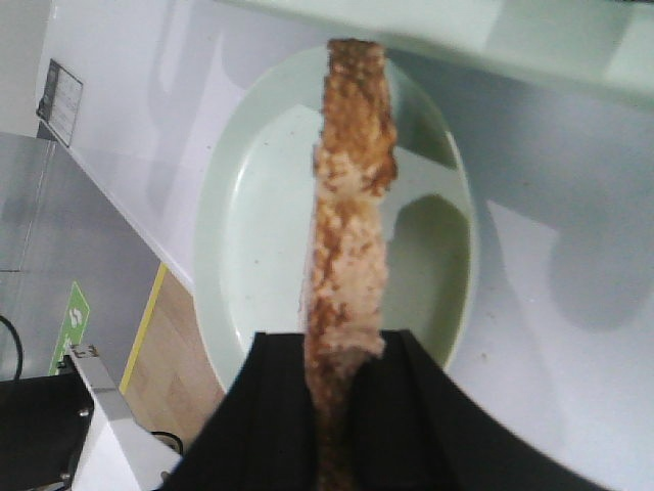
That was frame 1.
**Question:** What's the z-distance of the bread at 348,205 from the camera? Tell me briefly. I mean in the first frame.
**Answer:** About 4 inches from the camera.

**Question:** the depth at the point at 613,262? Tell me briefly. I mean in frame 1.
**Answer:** The camera is 7 inches from the point at 613,262.

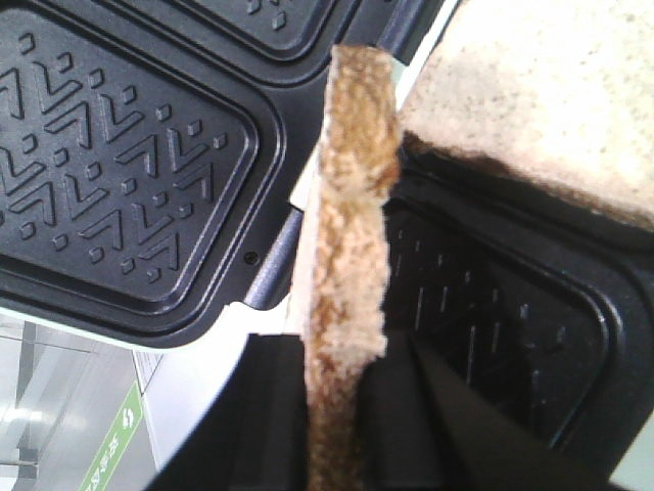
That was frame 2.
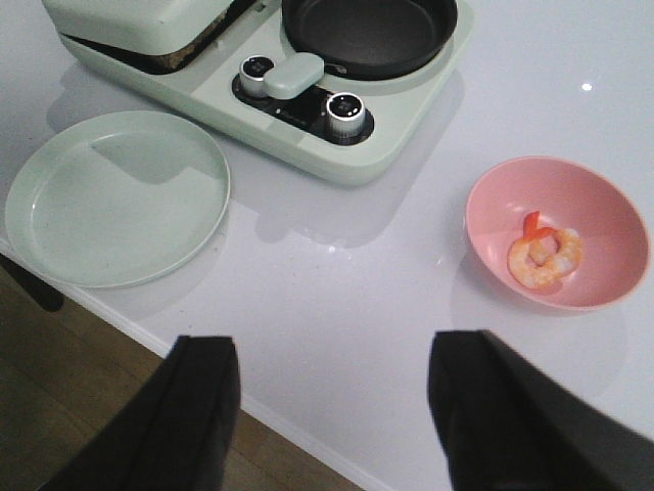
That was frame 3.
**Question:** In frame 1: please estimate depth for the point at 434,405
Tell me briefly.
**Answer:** The point at 434,405 sits about 3 inches away.

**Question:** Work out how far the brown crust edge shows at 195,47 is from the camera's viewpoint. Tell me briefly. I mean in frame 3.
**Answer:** Looks like 18 inches.

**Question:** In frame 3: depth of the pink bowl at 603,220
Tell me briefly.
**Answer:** Somewhere near 16 inches.

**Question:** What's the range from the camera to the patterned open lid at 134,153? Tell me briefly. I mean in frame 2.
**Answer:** Close to 8 inches.

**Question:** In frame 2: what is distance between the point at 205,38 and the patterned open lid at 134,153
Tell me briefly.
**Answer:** About 2 inches apart.

